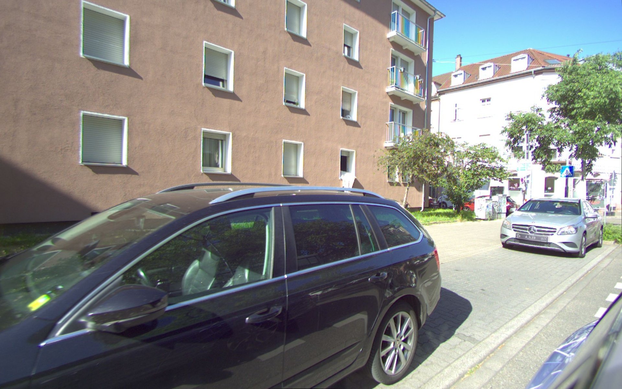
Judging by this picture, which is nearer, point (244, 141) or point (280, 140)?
point (244, 141)

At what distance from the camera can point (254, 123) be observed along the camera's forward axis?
11.8 m

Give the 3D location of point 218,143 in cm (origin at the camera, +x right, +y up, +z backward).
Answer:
(-322, 168, -1179)

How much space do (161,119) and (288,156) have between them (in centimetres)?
513

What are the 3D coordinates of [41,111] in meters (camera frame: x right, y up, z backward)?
(-6.52, 1.86, -7.90)

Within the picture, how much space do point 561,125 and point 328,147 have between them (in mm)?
9216

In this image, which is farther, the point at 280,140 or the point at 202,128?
the point at 280,140

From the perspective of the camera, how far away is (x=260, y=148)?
12.1m

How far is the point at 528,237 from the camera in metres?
8.07

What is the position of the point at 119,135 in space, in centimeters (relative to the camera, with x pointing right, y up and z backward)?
(-543, 153, -930)

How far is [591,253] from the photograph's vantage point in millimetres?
8083

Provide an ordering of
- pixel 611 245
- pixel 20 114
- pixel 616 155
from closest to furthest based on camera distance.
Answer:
pixel 20 114, pixel 611 245, pixel 616 155

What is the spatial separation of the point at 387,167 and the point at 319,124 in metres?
5.24

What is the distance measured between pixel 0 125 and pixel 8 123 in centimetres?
15

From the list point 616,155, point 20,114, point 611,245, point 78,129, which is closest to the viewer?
point 20,114

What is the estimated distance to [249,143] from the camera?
11743 mm

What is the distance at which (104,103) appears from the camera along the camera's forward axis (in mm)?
8767

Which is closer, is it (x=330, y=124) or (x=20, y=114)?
(x=20, y=114)

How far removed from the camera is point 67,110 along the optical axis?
8226 mm

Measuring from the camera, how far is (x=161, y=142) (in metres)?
9.78

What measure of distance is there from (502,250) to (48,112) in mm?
11926

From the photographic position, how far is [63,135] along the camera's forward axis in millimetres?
8201

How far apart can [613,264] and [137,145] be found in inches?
478
